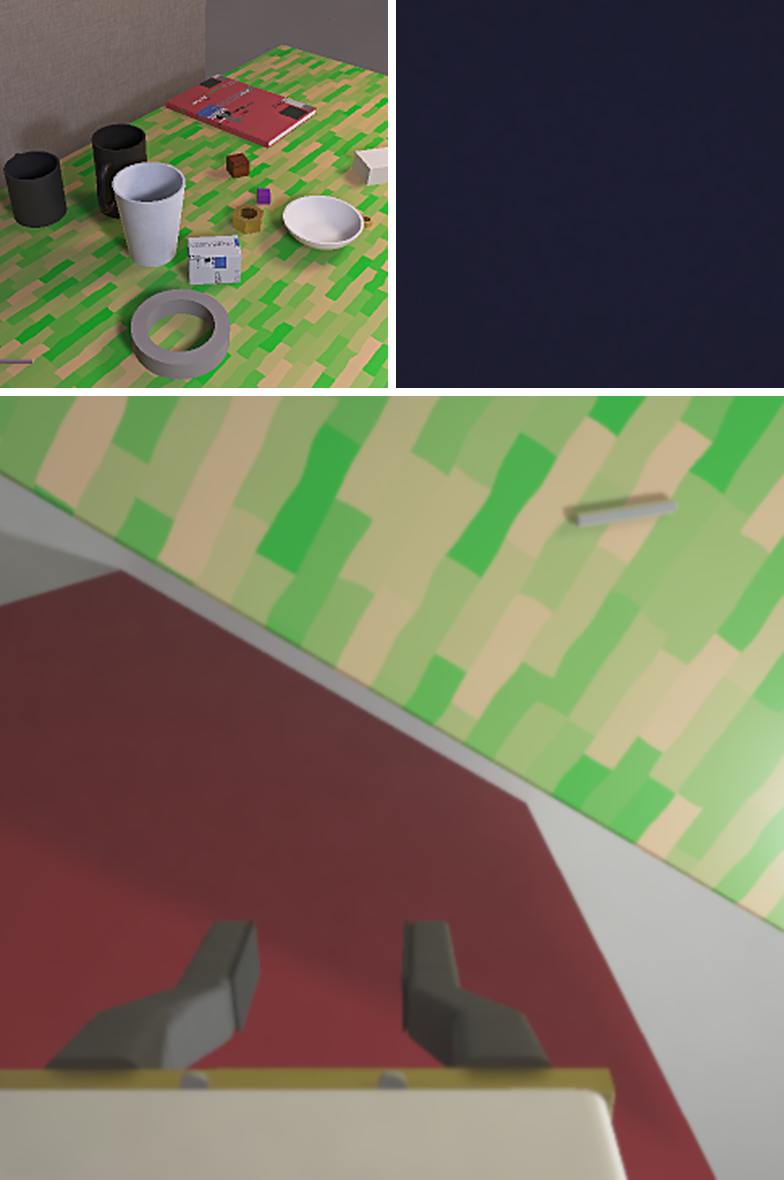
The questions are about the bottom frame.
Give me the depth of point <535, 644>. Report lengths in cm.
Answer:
about 28.5 centimetres
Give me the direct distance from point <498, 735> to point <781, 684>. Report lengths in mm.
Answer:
about 113 millimetres
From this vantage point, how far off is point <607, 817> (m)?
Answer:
about 0.311 metres
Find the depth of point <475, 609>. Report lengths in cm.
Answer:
about 28.0 centimetres
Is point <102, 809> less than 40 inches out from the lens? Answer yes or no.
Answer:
yes
